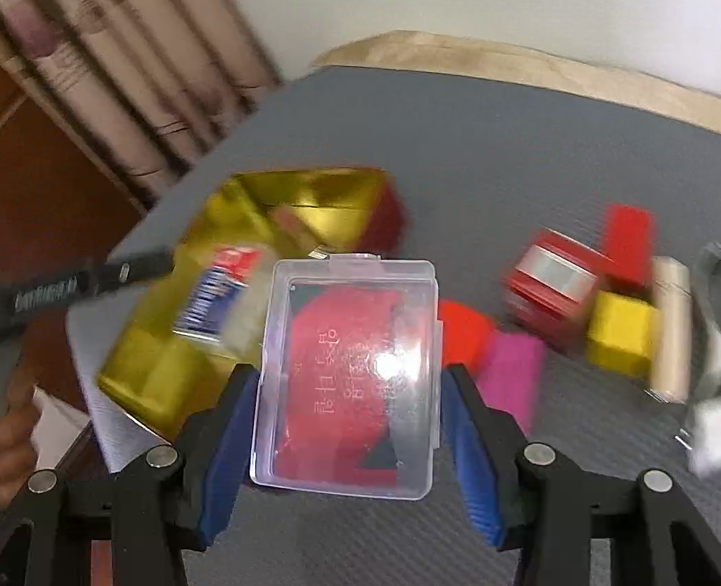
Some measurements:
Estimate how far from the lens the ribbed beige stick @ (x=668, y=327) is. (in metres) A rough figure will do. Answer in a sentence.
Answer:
The ribbed beige stick @ (x=668, y=327) appears at a camera distance of 0.19m.
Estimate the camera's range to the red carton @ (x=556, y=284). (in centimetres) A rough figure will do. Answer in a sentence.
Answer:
The estimated depth of the red carton @ (x=556, y=284) from the camera is 22cm.
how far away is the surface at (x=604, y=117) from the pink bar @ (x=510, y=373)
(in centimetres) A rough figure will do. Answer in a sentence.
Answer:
The distance separating the pink bar @ (x=510, y=373) and the surface at (x=604, y=117) is roughly 28cm.
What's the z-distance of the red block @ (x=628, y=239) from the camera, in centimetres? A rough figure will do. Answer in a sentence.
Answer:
Along the camera's viewing axis, the red block @ (x=628, y=239) is 23cm out.
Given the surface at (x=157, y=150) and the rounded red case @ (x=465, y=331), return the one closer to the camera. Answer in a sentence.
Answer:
Comparing the surface at (x=157, y=150) and the rounded red case @ (x=465, y=331), the smaller distance from the camera belongs to the rounded red case @ (x=465, y=331).
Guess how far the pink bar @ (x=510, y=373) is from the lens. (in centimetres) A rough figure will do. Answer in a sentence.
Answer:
The camera sees the pink bar @ (x=510, y=373) at a depth of 24cm.
